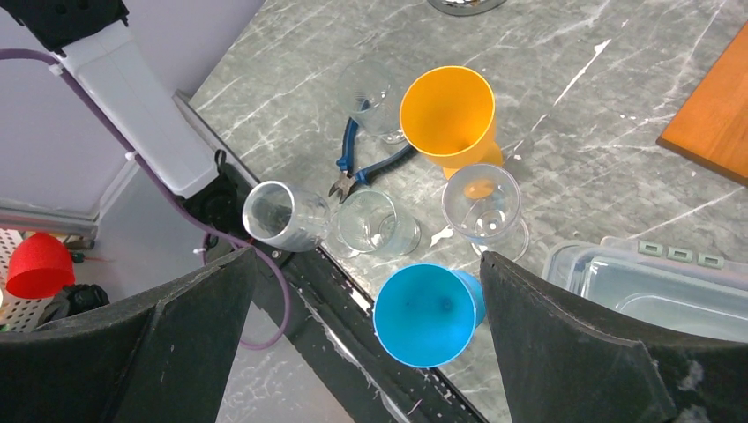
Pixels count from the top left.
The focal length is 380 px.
Relative to where the orange cup near 447,109 is in the frame, is the blue cup near 430,306 up or down?
down
Assume the orange cup near 447,109 stays where it is. Does the gripper need to move right to align with it? Write 1 for yes and 0 for no.
1
Does a leftward translation of the gripper move it toward the blue cup near 430,306? Write 1 for yes and 0 for no.
0
